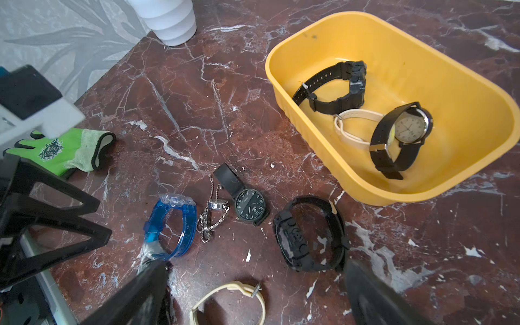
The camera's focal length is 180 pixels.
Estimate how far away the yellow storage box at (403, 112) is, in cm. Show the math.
Physical size ≈ 24.9 cm
Opposite edges: (329, 15), (457, 183)
Size in pixels = √((457 - 329)² + (183 - 15)²) = 211 px
Depth = focal length · physical size / size in pixels = 180 · 24.9 / 211 = 21.2 cm
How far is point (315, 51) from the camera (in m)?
0.29
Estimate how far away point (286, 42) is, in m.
0.26
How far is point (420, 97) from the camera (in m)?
0.23
